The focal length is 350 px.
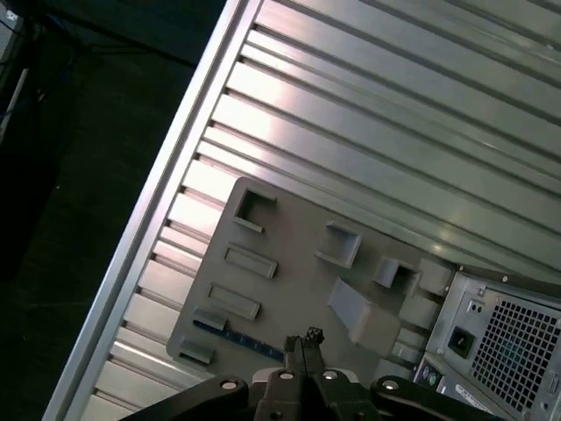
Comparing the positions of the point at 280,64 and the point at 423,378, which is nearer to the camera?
the point at 423,378

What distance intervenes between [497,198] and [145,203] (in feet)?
1.279

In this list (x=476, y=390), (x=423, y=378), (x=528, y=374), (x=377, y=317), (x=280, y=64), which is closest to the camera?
(x=377, y=317)

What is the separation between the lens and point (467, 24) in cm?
38.6

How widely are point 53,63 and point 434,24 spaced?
125.8 cm

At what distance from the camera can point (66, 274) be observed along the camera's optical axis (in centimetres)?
115.4

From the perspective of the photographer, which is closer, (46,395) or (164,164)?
(164,164)

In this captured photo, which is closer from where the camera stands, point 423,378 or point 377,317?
point 377,317

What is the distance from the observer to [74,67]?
1192 mm

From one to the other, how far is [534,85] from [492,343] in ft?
0.956

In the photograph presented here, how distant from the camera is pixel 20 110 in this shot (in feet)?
3.401

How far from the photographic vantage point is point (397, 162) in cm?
38.6

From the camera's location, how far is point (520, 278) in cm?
28.0

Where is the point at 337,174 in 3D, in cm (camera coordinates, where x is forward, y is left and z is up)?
(38.4, -6.5, 4.4)

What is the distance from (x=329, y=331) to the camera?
0.372 metres

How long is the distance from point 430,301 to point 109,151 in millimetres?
1137

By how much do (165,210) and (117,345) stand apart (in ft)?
0.508

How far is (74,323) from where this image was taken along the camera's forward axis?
114.5 cm

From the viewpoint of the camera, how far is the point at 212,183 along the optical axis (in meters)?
0.381

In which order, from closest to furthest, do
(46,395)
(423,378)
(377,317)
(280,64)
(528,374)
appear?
(377,317) → (528,374) → (423,378) → (280,64) → (46,395)

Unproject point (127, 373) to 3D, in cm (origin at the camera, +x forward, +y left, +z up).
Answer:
(37.2, 16.4, -17.1)

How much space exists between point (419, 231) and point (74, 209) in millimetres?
1156

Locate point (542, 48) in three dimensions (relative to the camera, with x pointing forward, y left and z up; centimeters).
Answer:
(38.5, -29.4, 18.6)
